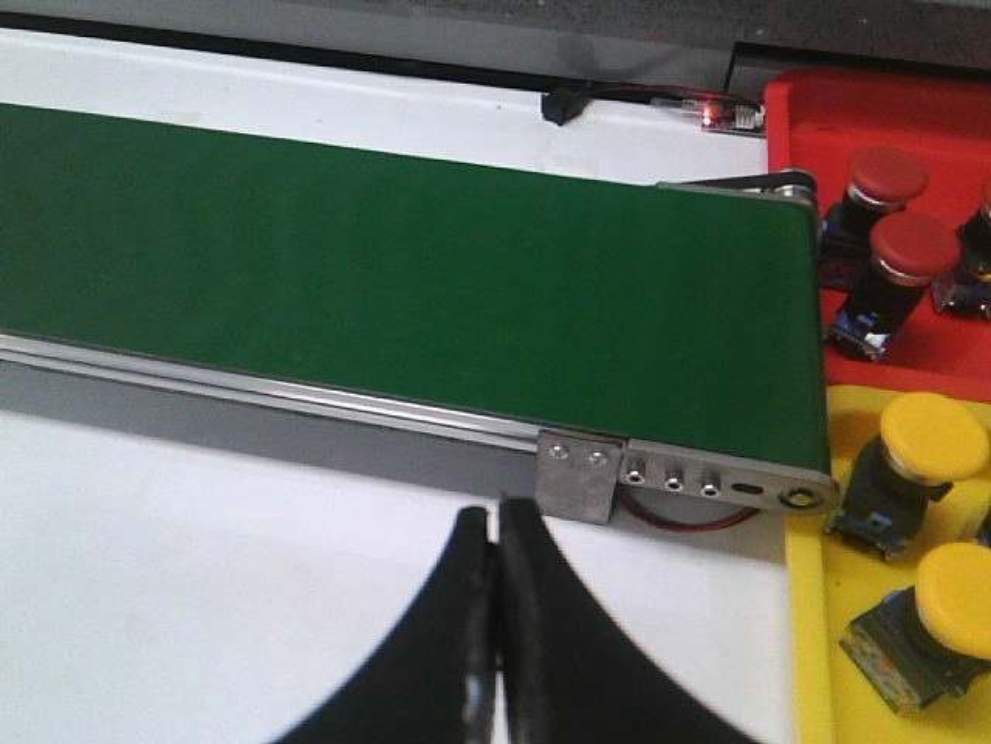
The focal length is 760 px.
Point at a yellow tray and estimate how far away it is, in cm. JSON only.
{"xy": [838, 580], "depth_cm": 32.9}
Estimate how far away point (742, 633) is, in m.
0.32
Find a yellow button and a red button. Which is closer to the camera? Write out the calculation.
Yellow button: at (931, 433), depth ≈ 28.5 cm
Red button: at (889, 174), depth ≈ 37.5 cm
Depths: 28.5 < 37.5
Answer: yellow button
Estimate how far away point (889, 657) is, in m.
0.28
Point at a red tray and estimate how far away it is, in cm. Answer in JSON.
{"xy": [824, 112], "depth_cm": 51.1}
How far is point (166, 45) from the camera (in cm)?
59.5
